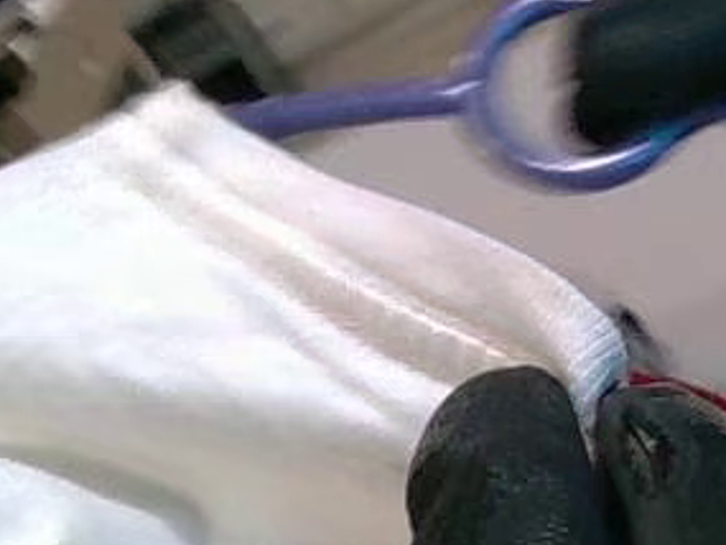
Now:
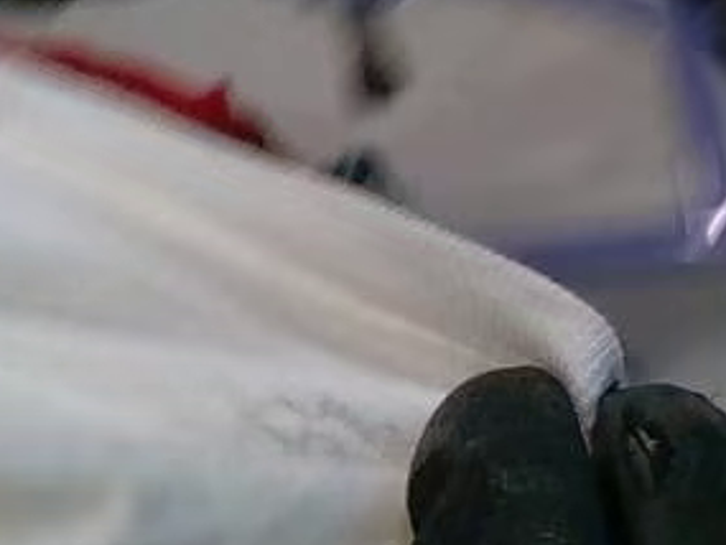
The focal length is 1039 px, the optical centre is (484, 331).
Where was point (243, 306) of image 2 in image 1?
hidden
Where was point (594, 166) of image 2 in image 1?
out of view
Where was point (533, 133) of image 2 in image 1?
out of view
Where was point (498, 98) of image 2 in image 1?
out of view
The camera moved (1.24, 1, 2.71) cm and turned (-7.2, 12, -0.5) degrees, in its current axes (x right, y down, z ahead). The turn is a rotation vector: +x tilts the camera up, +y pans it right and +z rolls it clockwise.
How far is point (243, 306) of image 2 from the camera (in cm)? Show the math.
Match in image 1: hidden, so can't triangulate
Estimated depth ≈ 11.4 cm
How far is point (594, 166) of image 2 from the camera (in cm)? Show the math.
Match in image 1: out of view, so can't triangulate
Estimated depth ≈ 36.5 cm
